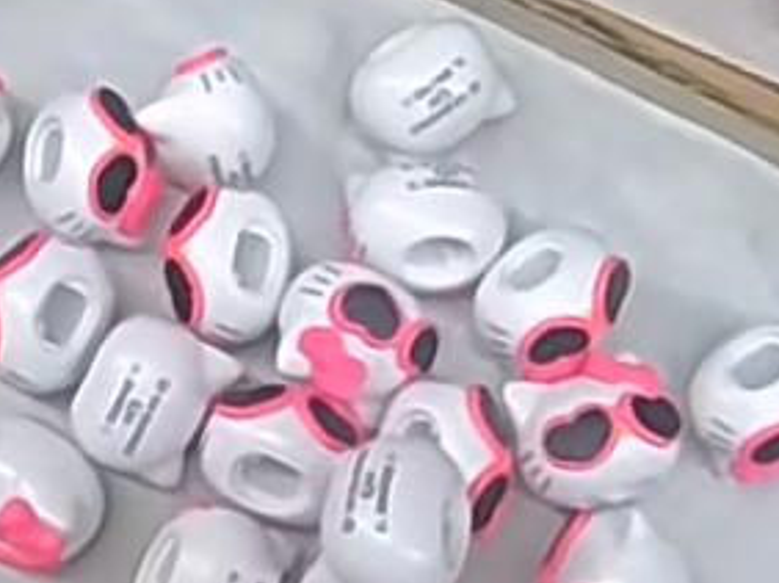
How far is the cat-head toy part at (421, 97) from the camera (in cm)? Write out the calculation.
Edges: (360, 132), (488, 50)
Real size ≈ 2.6 cm
Size in the image = √((488 - 360)² + (132 - 50)²) = 152 px
Focal length ≈ 1690 px
Depth = focal length · real size / size in the image = 1690 · 2.6 / 152 = 28.9 cm
